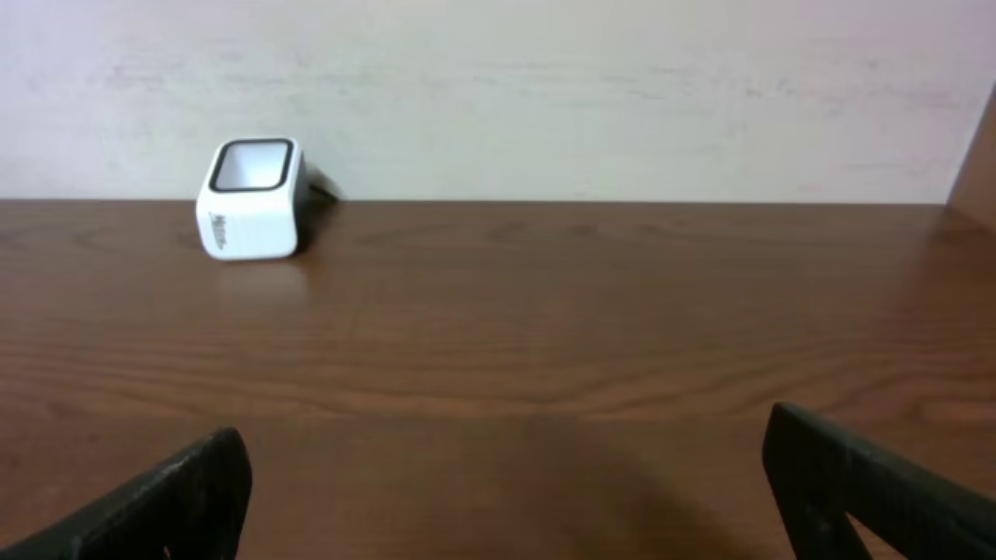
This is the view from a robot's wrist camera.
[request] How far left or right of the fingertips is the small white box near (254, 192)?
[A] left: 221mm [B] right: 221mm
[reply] A
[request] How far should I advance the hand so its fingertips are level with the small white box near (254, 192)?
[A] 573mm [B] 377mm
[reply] B
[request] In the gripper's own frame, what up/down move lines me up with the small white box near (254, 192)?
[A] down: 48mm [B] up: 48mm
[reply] A
